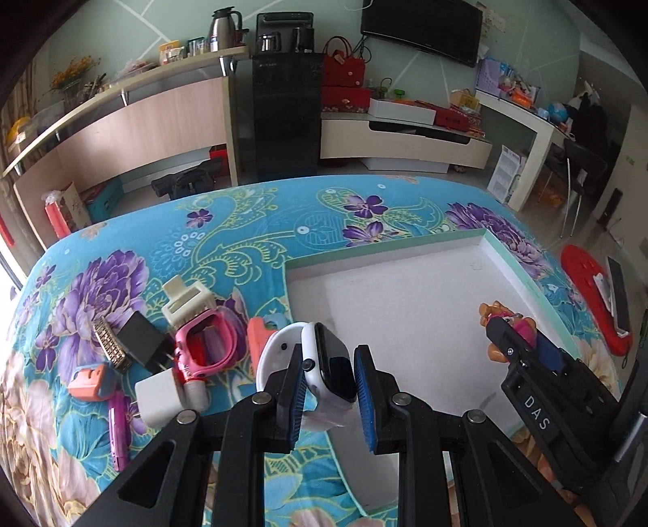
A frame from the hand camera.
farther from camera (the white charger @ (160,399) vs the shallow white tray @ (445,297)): the shallow white tray
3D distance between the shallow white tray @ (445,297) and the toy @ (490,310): 69 millimeters
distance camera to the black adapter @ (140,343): 175 millimeters
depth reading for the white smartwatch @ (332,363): 106 millimeters
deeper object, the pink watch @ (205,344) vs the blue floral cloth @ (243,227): the blue floral cloth
